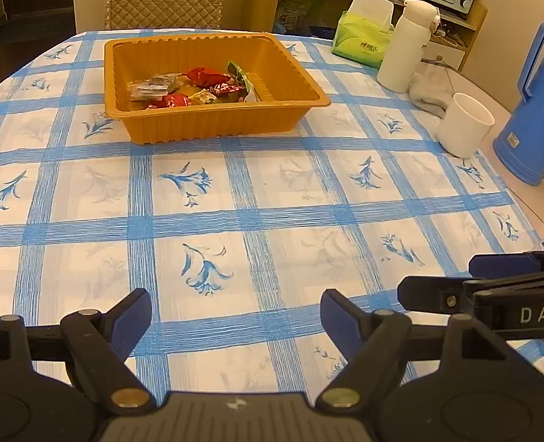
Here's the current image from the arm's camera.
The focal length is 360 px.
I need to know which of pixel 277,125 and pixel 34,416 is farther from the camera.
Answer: Pixel 277,125.
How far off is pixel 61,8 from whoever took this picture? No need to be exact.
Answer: 2300 mm.
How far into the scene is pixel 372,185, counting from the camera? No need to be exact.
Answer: 455 mm.
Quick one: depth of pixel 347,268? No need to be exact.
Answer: 368 mm.
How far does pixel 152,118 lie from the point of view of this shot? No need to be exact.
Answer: 376 mm.
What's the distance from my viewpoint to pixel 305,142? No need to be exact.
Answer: 483 mm.
